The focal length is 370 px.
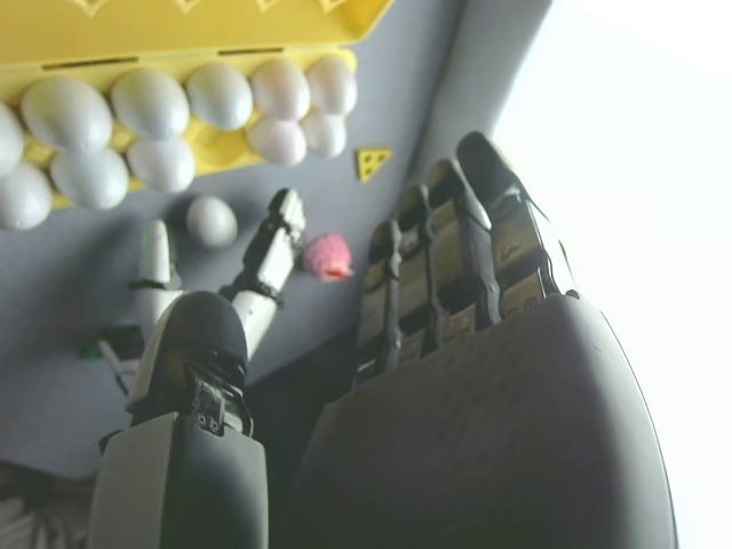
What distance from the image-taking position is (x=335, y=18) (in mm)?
273

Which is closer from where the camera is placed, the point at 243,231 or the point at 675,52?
the point at 675,52

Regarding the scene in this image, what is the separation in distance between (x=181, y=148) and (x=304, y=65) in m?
0.111

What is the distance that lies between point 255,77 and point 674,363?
546 mm

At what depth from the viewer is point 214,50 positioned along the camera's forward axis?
23.5 cm

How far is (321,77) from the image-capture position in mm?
290

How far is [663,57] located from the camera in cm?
30.6

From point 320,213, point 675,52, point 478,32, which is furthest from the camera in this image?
point 320,213

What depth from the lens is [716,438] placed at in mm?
461

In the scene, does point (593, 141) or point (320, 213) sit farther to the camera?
point (320, 213)

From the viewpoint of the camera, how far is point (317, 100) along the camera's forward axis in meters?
0.299

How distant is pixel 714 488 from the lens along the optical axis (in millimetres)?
482

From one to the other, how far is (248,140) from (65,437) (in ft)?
1.811

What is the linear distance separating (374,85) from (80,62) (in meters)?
0.259

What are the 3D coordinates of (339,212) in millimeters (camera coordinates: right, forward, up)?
(-74, 533, 113)

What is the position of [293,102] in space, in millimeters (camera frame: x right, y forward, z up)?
(-71, 273, 137)

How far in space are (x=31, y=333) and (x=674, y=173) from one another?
64.1cm

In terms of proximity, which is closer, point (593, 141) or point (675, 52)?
point (675, 52)

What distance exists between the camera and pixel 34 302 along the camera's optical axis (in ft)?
1.104

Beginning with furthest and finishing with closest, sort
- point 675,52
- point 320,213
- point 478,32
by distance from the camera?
point 320,213
point 478,32
point 675,52

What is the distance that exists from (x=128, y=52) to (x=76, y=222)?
0.167 meters

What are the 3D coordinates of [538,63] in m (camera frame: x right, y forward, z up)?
(0.144, 0.368, 0.225)

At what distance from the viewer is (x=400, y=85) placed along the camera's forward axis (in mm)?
412
